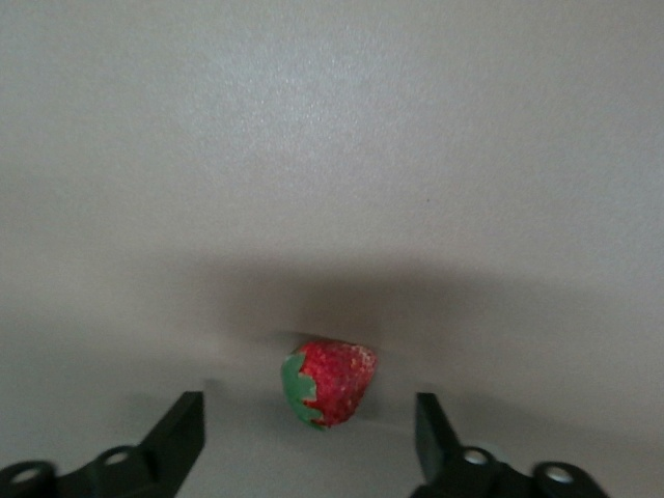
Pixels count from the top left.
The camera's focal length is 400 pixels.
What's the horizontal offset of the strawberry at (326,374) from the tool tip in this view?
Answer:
0.007 m to the right
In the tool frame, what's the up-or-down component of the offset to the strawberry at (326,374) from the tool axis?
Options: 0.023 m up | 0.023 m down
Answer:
0.023 m up
